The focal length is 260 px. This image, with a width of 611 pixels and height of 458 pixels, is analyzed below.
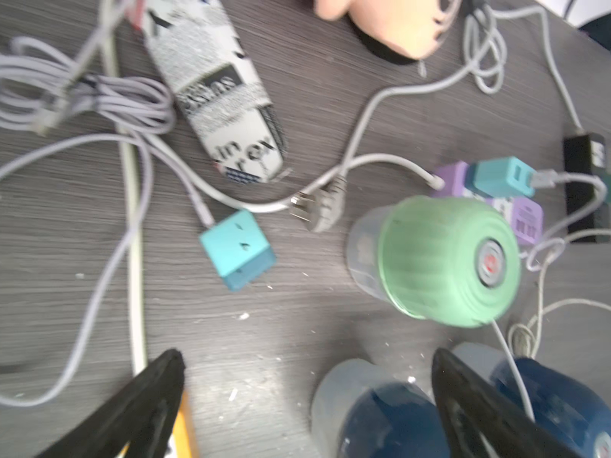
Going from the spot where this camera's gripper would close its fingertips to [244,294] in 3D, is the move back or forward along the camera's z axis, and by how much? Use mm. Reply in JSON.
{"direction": "forward", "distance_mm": 113}

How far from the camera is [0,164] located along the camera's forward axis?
153mm

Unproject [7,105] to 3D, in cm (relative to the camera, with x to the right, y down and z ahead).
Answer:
(-18.6, -7.2, 15.4)

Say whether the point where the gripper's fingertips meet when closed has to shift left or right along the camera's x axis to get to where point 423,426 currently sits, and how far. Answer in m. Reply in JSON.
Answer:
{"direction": "right", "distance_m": 0.072}

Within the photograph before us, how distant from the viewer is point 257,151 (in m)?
0.18

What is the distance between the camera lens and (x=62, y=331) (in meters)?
0.16

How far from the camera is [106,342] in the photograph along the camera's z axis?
0.17 m

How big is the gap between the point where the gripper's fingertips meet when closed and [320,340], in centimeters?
14.8

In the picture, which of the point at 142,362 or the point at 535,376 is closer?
the point at 142,362

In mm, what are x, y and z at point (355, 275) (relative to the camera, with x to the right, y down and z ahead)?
(45, 39, 234)

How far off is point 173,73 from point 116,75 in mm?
52

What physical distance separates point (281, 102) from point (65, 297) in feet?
0.69

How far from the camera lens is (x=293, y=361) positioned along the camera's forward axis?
0.739ft

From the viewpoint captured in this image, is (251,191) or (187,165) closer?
(187,165)

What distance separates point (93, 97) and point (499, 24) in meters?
0.50

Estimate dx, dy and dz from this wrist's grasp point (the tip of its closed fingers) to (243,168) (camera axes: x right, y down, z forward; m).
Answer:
(-0.043, -0.088, 0.083)

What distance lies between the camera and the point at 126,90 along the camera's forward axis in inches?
6.56

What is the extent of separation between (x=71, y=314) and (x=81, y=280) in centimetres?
2.0

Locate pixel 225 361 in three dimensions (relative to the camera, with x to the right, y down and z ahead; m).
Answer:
(-0.063, 0.097, 0.203)

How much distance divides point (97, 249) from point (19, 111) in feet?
0.30

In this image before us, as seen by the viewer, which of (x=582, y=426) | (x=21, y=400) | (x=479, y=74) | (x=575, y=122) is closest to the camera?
(x=21, y=400)

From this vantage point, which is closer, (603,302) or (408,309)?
(408,309)

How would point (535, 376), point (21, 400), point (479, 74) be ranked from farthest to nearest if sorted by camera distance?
point (479, 74), point (535, 376), point (21, 400)

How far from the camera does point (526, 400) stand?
8.34 inches

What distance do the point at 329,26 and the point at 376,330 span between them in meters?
0.29

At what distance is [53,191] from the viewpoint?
163 mm

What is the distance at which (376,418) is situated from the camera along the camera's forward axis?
167mm
